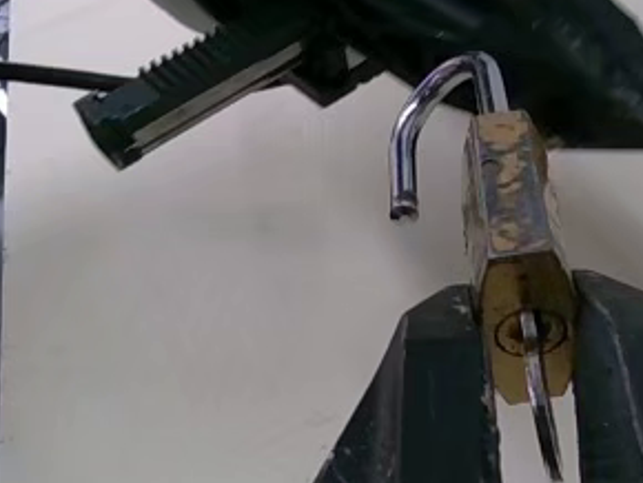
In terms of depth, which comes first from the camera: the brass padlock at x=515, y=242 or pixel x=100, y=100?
the brass padlock at x=515, y=242

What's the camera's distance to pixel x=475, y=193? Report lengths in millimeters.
around 101 mm

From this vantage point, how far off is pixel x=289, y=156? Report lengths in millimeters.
around 310 mm

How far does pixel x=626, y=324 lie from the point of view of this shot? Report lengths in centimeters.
around 7.8 cm

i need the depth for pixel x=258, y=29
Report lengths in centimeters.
around 16.6 cm

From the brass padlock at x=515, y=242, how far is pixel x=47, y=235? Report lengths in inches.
around 10.8 in

